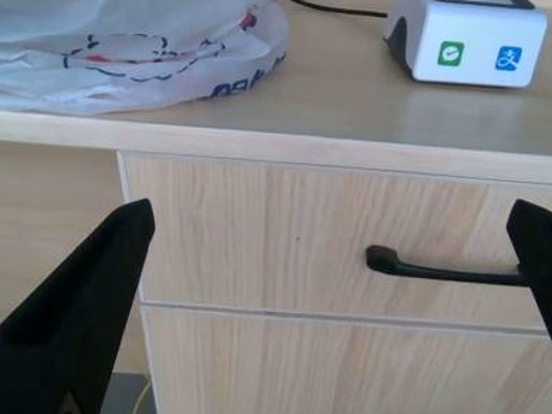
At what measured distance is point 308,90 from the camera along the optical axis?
315 millimetres

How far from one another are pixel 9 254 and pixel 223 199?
86.2cm

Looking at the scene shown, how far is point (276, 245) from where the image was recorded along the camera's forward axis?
32.0 centimetres

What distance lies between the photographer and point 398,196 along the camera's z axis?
0.288 metres

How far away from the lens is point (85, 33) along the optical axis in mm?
233

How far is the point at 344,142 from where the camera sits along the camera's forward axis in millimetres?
266

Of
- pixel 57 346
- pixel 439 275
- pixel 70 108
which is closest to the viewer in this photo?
pixel 57 346

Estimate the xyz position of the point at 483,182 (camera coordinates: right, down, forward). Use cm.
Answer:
(12.7, -1.5, 27.8)

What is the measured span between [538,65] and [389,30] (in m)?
0.133

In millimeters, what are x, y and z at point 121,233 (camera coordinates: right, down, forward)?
(-37, 6, 112)

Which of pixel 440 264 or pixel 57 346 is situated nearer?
pixel 57 346

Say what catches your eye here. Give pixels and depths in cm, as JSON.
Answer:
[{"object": "drawers", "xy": [273, 238], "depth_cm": 31.7}]

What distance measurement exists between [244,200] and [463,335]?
0.710 ft

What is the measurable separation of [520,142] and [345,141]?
11.1 cm

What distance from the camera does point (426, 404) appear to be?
0.424 meters

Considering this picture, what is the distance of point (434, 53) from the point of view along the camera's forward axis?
1.105 ft

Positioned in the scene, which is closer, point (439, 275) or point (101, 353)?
point (101, 353)

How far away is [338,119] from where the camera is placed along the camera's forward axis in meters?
0.285
